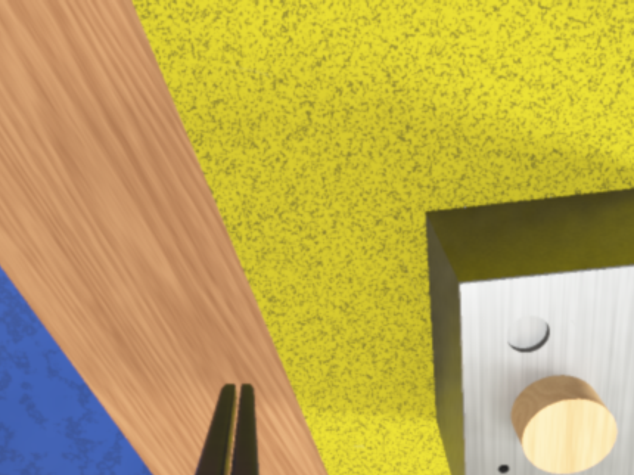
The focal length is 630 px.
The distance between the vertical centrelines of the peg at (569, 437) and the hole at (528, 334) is 0.037 m.
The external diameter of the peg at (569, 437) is 0.033 m.
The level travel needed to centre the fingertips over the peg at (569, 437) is 0.131 m.
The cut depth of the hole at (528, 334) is 0.003 m.
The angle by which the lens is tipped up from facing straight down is 21°.
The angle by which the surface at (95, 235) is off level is 0°.
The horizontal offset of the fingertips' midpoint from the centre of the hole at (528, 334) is 0.101 m.
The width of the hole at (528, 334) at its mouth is 0.016 m.
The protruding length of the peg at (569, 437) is 0.015 m.
